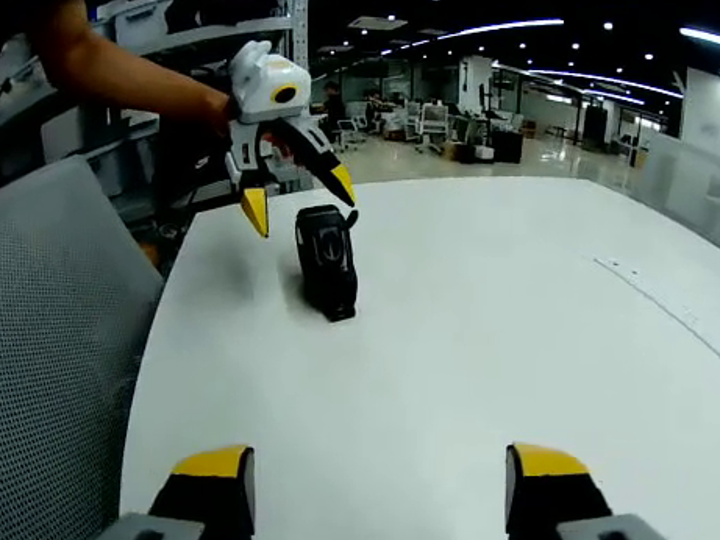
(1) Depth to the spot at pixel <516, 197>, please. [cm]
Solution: The spot at pixel <516, 197> sits about 64.3cm away.
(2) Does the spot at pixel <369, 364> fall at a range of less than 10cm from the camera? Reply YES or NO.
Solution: NO.
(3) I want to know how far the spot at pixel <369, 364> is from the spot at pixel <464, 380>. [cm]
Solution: About 7.5cm.
